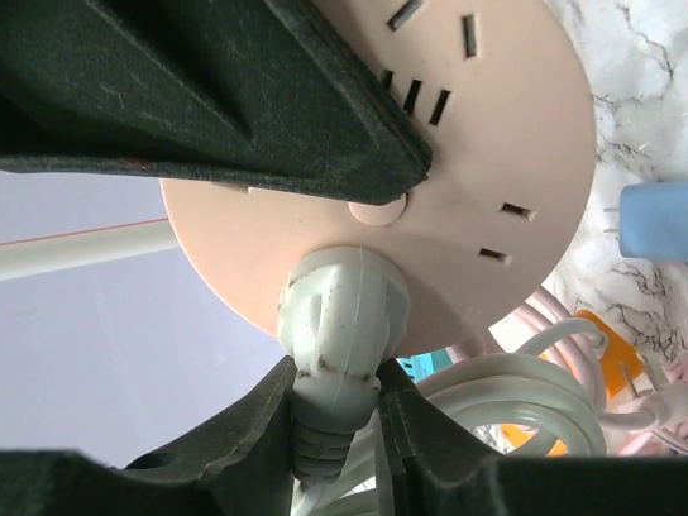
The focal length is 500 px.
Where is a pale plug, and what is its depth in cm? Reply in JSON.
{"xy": [342, 316], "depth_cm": 11.3}
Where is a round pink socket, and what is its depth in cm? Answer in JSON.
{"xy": [487, 152], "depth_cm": 10.8}
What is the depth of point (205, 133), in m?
0.10
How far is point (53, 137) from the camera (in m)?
0.10
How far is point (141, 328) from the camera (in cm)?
64.0
